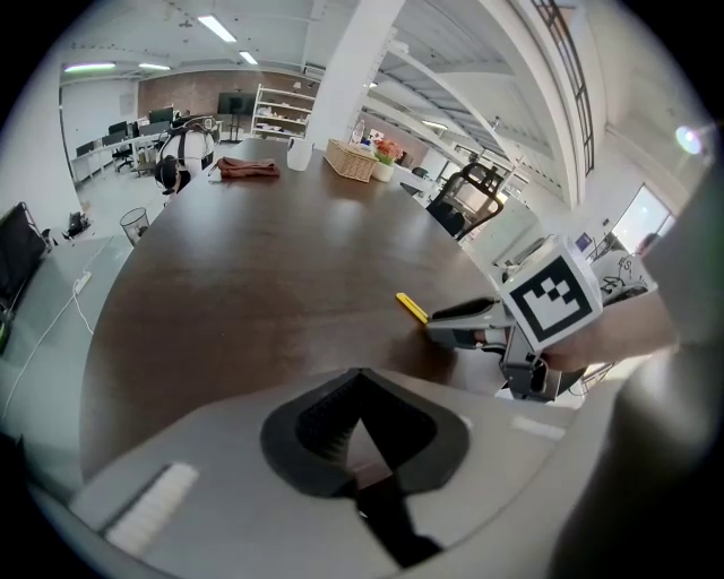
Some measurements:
- the knife at pixel (412, 304) distance from viewpoint (inches): 10.1
- distance from camera to the spot at pixel (287, 226) (inches): 10.6
- the spot at pixel (395, 281) z-depth (inches): 11.1
- direct distance the knife at pixel (412, 304)–the spot at pixel (505, 224) (inches): 205.8
- the spot at pixel (303, 260) farther than the spot at pixel (326, 339) by (inches): 2.3
- estimated depth of the spot at pixel (483, 383) (inches): 8.4
- the spot at pixel (505, 224) observed depth (inches): 136.5
- the spot at pixel (445, 381) camera range (inches): 7.6
